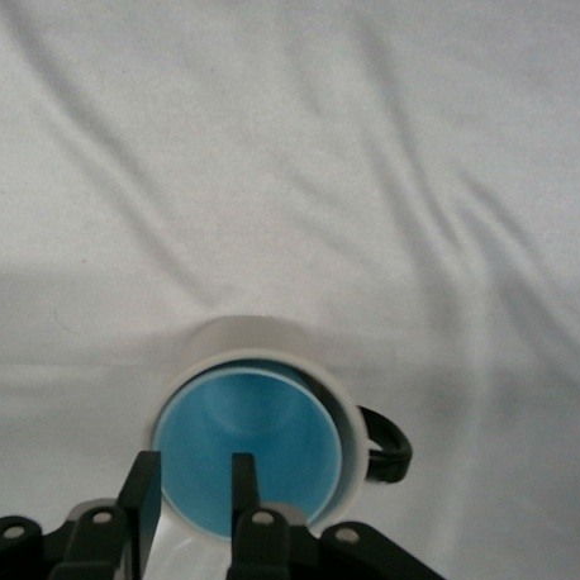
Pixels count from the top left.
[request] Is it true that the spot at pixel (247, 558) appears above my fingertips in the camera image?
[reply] no
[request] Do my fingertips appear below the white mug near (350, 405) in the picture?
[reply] yes
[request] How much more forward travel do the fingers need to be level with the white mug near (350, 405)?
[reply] 5.9 cm
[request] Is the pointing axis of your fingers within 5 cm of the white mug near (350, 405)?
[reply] no
